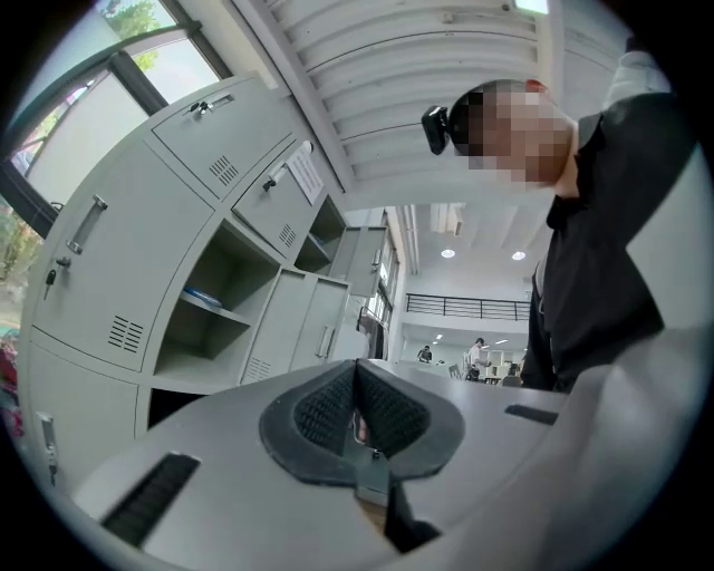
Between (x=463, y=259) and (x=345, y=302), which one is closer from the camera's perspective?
(x=345, y=302)

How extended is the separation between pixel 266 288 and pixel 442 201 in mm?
1722

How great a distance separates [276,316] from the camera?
514 millimetres

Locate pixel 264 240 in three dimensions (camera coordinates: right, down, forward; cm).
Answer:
(-28.9, -13.3, 49.1)

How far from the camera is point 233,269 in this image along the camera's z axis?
2.263 ft

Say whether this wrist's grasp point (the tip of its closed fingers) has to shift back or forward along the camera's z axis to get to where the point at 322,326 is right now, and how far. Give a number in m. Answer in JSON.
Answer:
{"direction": "forward", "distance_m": 0.394}

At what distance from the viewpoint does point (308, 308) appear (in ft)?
1.712

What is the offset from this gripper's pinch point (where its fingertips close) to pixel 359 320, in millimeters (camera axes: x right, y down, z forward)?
(53, 505, 2279)

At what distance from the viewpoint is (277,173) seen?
478 millimetres

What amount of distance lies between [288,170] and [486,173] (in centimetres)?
177.9

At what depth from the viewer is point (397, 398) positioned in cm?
7.1

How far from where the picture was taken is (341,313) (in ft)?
1.703

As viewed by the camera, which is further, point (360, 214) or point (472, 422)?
point (360, 214)

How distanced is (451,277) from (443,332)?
208.0 centimetres

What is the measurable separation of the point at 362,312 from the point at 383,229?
1712 millimetres

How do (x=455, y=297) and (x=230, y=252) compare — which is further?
(x=455, y=297)

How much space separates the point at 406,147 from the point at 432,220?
354.6 cm

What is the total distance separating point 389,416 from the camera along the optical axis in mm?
74

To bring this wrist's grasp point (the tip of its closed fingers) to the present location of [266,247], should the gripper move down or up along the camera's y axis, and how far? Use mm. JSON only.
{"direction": "up", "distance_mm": 166}

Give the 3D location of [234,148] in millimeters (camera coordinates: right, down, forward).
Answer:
(-344, -381, 342)

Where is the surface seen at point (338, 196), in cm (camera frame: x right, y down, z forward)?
(-18.5, -93.4, 171.8)

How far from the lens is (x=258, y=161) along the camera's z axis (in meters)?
0.422

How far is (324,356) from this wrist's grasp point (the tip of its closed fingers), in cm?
40.5

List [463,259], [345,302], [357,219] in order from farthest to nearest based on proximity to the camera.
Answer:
[463,259], [357,219], [345,302]

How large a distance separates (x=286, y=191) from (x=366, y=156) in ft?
4.708

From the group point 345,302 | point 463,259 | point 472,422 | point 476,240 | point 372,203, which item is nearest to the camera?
point 472,422

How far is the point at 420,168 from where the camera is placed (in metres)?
1.486
